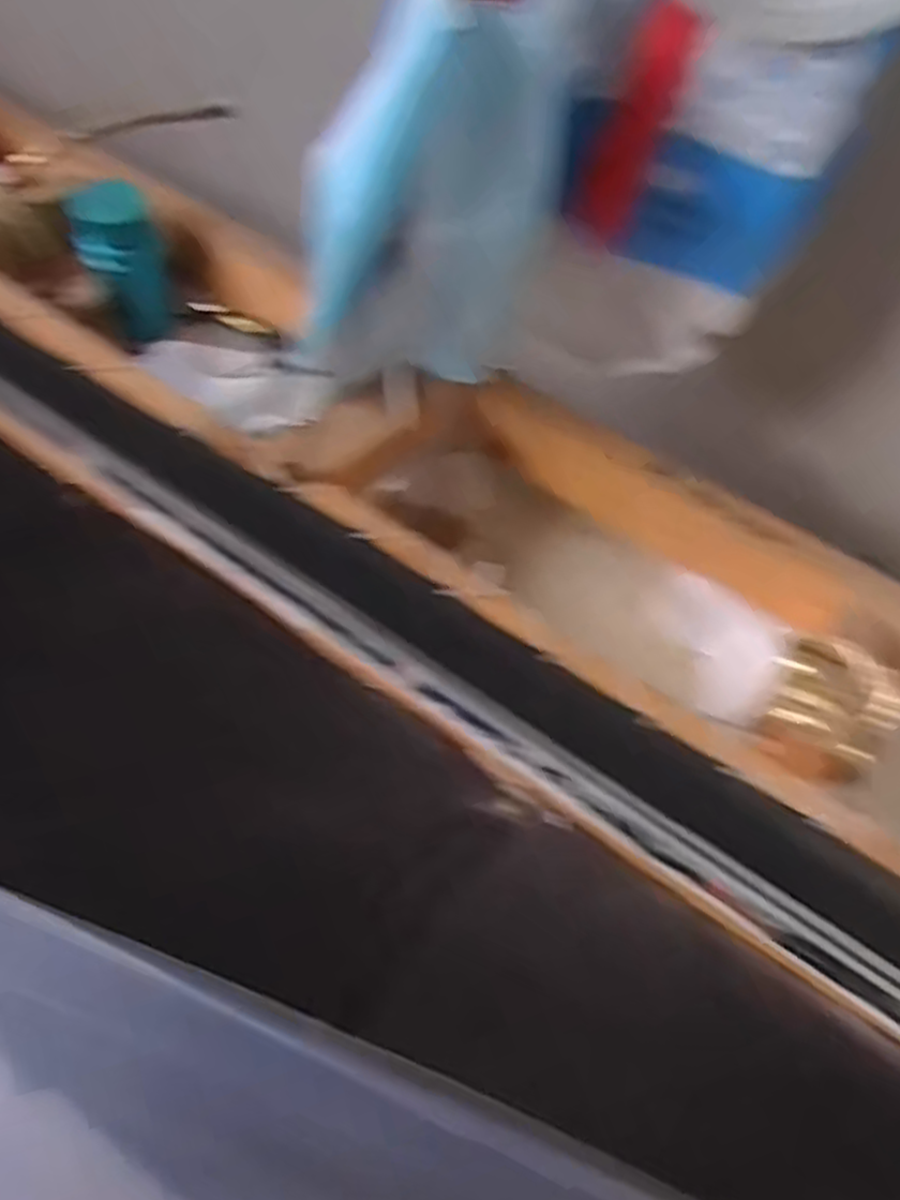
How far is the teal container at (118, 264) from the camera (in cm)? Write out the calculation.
Edge pixels: (92, 183), (160, 341)
Actual size ≈ 10.9 cm
Size in the image = √((160 - 92)² + (341 - 183)²) = 172 px
Focal length ≈ 820 px
Depth = focal length × actual size / size in the image = 820 × 10.9 / 172 = 52.0 cm
